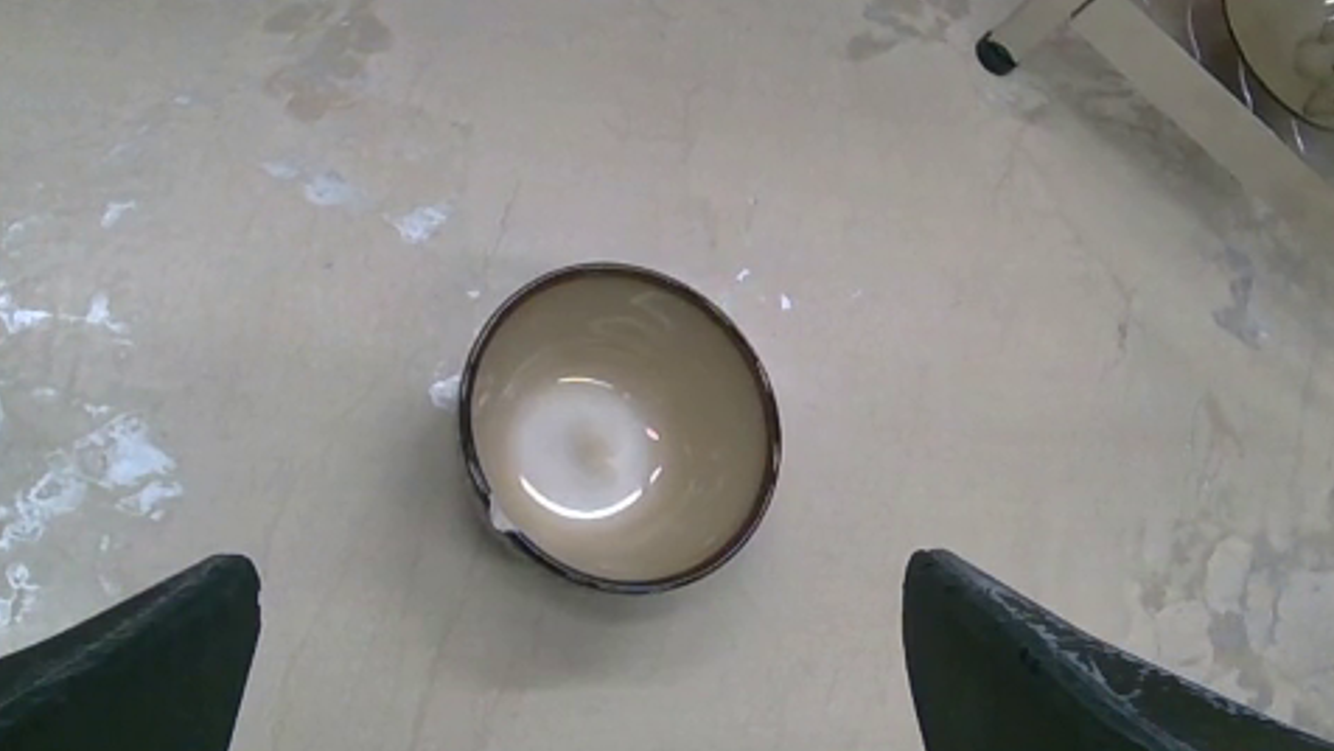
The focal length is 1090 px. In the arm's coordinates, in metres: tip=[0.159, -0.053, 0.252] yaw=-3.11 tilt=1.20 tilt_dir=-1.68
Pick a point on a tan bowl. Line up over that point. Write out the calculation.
Tan bowl: pixel (620, 424)
Spot straight below the gripper: (363, 702)
Error right in the picture ≈ 0.085 m
Error up in the picture ≈ 0.101 m
Picture right, in the arm's axes = (cos(yaw), sin(yaw)) = (cos(-3.11), sin(-3.11)) = (-1.000, -0.032)
Picture up, in the arm's axes = (-sin(yaw), cos(yaw)) = (0.032, -1.000)
Move = error right × picture right + error up × picture up = 0.085 × (-1.000, -0.032) + 0.101 × (0.032, -1.000) = (-0.082, -0.104) m
Target = tip + move = (0.159, -0.053) + (-0.082, -0.104) = (0.077, -0.157) m
Distance to move = √((-0.082)² + (-0.104)²) = 0.132 m
Lined up before the move (within 0.02 m)? 0.132 ≥ 0.02, so no
